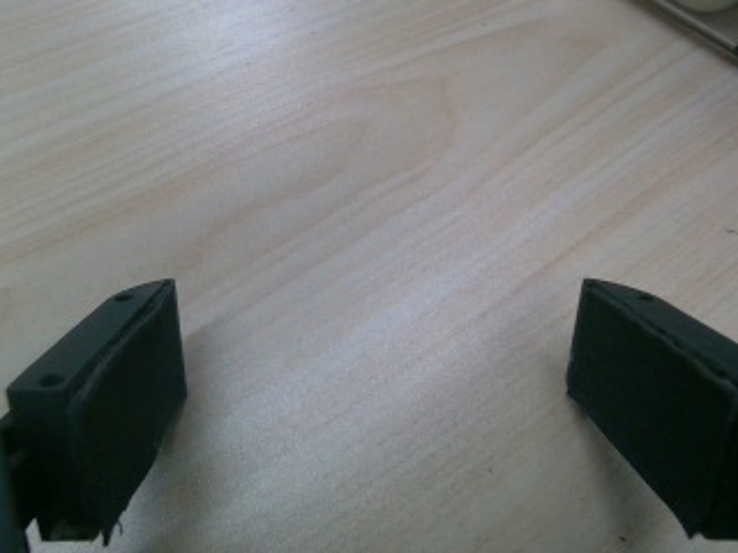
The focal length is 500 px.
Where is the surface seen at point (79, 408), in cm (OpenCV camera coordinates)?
(-3.5, 1.6, 5.8)

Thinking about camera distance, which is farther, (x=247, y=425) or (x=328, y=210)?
(x=328, y=210)

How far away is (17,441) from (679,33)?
20.4cm

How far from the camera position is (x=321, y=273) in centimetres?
11.6

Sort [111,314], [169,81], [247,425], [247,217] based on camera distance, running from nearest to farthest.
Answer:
[111,314], [247,425], [247,217], [169,81]

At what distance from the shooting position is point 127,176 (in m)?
0.125

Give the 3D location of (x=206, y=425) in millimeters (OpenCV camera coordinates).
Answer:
(-33, 30, 98)

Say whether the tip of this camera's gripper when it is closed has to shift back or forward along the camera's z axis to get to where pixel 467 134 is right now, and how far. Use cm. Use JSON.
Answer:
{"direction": "forward", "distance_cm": 2.6}

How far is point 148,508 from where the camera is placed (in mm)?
90

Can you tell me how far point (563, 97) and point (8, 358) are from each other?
158 mm

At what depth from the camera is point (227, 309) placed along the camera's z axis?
11.0 centimetres

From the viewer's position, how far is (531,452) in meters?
0.101

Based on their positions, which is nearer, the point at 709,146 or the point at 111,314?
the point at 111,314

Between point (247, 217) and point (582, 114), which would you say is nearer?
point (247, 217)

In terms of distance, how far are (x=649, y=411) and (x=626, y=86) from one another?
4.45 inches

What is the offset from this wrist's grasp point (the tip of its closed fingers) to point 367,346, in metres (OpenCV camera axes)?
(-0.001, 0.008, -0.005)

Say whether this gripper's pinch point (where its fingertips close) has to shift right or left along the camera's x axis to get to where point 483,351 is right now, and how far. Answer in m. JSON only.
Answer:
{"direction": "right", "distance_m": 0.024}

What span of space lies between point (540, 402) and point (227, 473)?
0.212 feet

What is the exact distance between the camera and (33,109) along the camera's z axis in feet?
0.438

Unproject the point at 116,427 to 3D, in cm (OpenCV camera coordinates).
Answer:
(-3.5, 2.1, 6.6)

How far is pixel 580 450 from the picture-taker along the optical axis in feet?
0.334

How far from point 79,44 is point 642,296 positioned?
0.165 meters

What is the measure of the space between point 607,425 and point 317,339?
0.057 m

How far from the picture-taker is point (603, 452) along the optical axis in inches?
4.01

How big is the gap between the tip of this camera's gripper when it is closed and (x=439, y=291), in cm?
1.6

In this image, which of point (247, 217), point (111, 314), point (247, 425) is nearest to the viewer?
point (111, 314)

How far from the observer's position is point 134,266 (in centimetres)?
11.3
